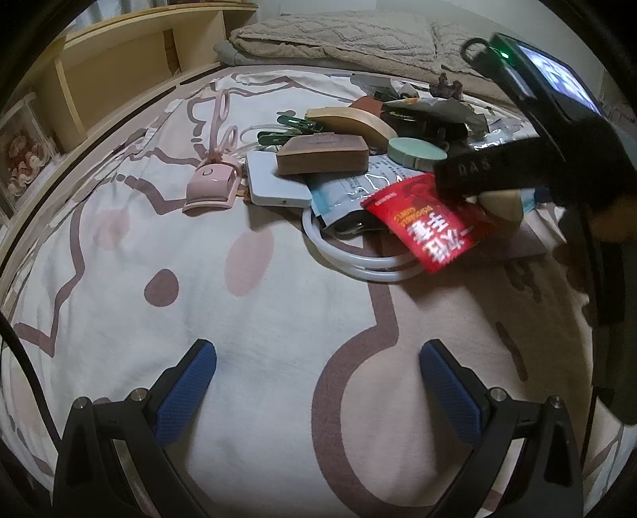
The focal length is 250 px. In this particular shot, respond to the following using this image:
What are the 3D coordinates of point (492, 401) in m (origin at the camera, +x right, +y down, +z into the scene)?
(0.056, 0.040, 0.055)

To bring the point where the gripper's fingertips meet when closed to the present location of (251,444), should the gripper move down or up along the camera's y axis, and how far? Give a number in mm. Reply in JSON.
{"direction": "down", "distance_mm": 36}

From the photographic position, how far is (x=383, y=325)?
11.3 cm

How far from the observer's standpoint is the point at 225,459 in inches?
3.05

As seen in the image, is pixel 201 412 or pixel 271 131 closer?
pixel 201 412

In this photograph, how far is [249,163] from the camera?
0.549ft

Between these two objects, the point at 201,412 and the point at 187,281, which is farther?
the point at 187,281

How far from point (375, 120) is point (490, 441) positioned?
0.212 meters

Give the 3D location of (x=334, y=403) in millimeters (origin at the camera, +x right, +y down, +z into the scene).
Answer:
(7, 54, 94)

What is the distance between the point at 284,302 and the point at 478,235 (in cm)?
11.0

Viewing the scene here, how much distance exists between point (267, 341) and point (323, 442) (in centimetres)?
5.2

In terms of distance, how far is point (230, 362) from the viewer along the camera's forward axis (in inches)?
4.09

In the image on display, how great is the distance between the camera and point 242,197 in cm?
16.7

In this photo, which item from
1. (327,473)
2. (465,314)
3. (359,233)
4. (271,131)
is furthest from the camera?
(271,131)

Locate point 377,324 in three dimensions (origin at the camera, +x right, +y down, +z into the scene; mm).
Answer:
(29, 24, 114)

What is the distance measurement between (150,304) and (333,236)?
117mm

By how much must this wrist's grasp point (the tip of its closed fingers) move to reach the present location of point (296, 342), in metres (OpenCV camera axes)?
(-0.009, -0.003, -0.021)

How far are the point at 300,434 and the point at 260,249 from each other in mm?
101

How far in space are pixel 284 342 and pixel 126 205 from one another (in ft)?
0.652

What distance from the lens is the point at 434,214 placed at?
0.120 m

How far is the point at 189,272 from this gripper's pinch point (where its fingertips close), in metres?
0.084

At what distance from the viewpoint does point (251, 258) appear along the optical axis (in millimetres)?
137

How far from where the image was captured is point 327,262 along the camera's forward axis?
134 mm

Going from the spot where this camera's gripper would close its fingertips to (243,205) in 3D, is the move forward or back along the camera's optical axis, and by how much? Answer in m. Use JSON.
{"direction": "forward", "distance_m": 0.032}

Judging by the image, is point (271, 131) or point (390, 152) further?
point (271, 131)

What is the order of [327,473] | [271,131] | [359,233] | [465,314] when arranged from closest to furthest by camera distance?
[327,473], [465,314], [359,233], [271,131]

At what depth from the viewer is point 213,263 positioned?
135 millimetres
